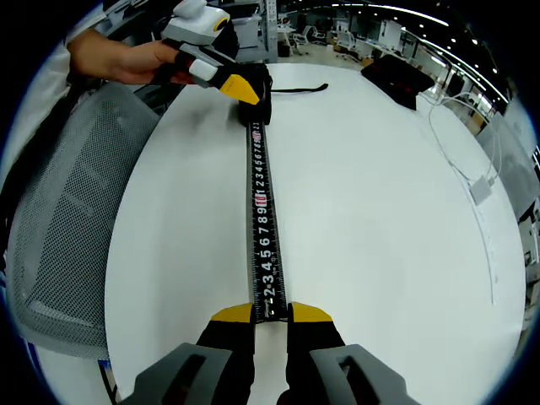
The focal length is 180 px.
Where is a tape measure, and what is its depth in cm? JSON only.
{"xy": [263, 240], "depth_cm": 13.4}
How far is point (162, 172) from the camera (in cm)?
20.0
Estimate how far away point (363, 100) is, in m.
0.28
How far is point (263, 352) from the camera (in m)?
0.11
